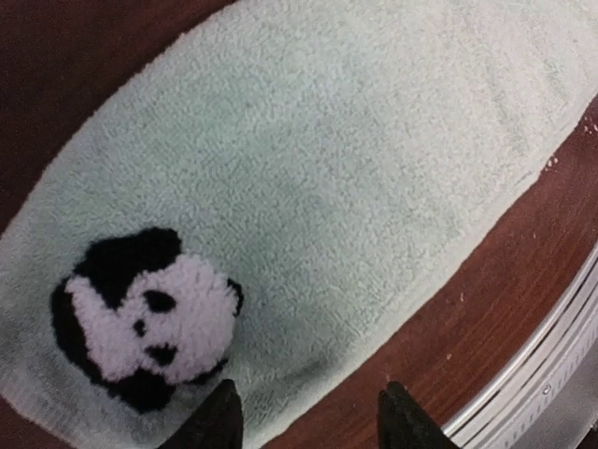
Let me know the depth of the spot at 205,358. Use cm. 9.9 cm
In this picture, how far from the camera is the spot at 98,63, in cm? 7.2 cm
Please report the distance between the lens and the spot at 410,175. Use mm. 109 mm
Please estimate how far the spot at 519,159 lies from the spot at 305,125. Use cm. 11.4 cm
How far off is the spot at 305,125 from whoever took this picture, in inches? 3.7 in
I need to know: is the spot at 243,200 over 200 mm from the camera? No
